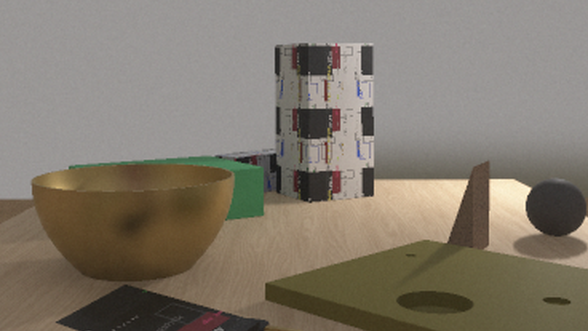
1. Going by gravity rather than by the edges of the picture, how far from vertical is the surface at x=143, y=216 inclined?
12 degrees
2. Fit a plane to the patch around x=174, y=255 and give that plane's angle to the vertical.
35 degrees
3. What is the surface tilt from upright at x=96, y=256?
34 degrees
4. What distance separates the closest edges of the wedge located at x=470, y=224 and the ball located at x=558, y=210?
57 mm
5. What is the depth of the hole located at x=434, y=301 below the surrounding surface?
11 mm
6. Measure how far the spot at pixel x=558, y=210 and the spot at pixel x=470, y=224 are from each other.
114 mm
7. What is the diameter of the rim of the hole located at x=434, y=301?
50 mm
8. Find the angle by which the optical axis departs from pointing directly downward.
83 degrees
